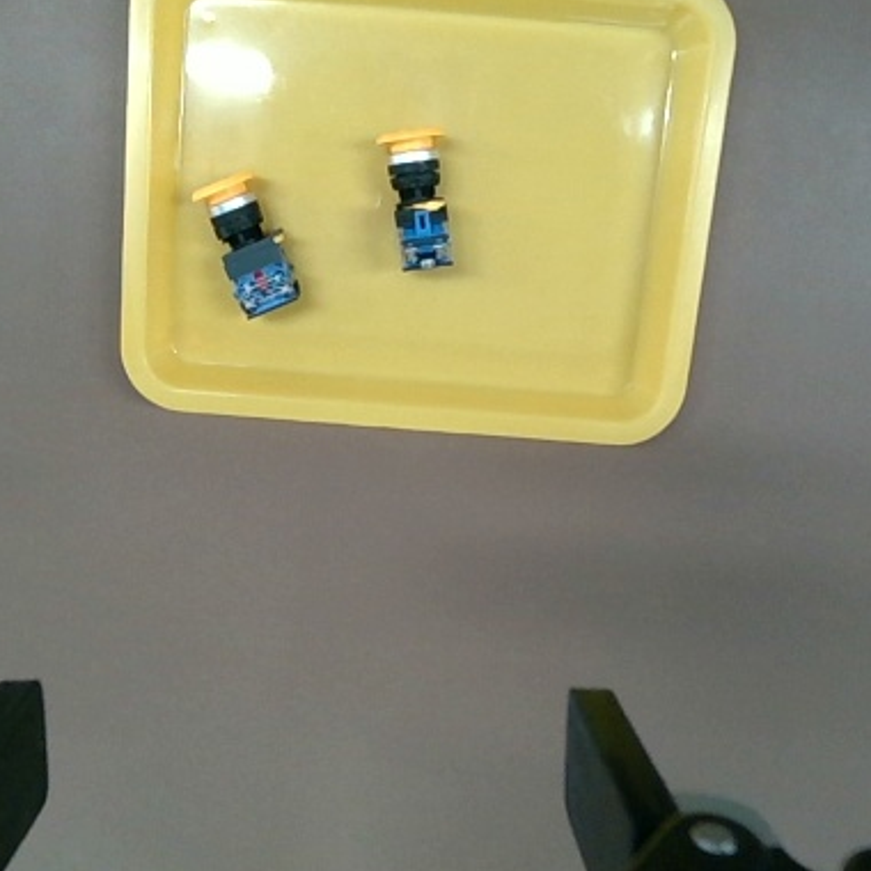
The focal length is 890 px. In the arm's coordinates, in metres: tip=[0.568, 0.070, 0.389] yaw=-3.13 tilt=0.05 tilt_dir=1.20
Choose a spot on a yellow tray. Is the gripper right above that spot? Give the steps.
Yellow tray: at (574, 81)
Going straight down, the gripper lands at: (360, 379)
Offset right in the picture ~ 0.126 m
Offset up in the picture ~ 0.175 m
Picture right, in the arm's axes = (cos(yaw), sin(yaw)) = (cos(-3.13), sin(-3.13)) = (-1.000, -0.012)
Picture up, in the arm's axes = (-sin(yaw), cos(yaw)) = (0.012, -1.000)
Move = offset right * picture right + offset up * picture up = 0.126 * (-1.000, -0.012) + 0.175 * (0.012, -1.000) = (-0.124, -0.177) m
Target = tip + move = (0.568, 0.070) + (-0.124, -0.177) = (0.444, -0.107) m
Length of the move = sqrt((-0.124)**2 + (-0.177)**2) = 0.216 m
Lined up (within 0.02 m)? 0.216 >= 0.02, so no
